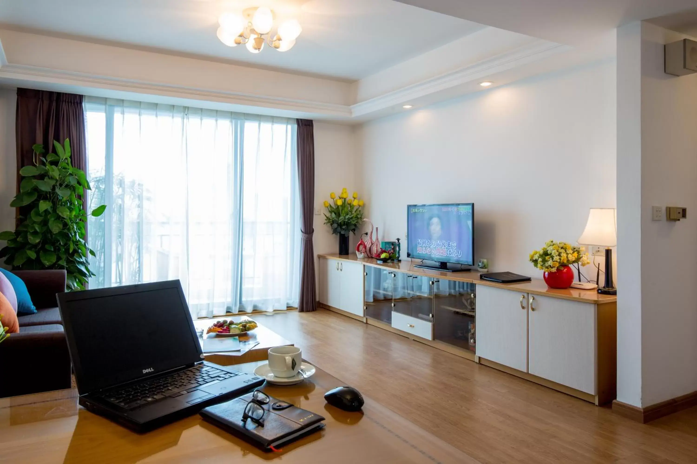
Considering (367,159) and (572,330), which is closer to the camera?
(572,330)

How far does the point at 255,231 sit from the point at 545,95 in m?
3.53

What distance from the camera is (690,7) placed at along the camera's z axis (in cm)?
266

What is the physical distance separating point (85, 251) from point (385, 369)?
2989 mm

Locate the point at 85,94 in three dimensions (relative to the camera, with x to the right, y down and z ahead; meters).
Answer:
(-2.65, -1.39, 4.90)

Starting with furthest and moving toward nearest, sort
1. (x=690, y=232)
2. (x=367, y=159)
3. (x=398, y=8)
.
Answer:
(x=367, y=159), (x=398, y=8), (x=690, y=232)

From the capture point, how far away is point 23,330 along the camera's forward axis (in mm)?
3164

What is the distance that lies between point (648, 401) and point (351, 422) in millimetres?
2618

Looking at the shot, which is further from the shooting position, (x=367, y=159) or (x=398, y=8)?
(x=367, y=159)

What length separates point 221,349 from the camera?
254cm

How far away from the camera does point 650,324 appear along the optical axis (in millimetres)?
2912

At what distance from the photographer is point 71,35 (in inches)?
173

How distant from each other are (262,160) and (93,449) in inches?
204

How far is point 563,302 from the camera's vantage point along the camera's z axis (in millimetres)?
3246

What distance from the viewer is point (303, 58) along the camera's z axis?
5012mm

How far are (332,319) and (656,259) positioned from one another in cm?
352

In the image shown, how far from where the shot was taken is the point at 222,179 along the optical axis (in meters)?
5.70

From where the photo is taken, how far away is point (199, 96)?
5066 mm

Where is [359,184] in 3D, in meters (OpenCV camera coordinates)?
(0.15, -0.63, 6.51)

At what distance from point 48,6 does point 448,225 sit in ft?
12.4

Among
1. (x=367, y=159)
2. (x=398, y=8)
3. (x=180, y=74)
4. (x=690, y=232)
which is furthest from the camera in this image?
(x=367, y=159)

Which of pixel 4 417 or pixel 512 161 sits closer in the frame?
pixel 4 417

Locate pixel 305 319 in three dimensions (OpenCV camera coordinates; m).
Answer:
(-0.50, 1.02, 5.66)
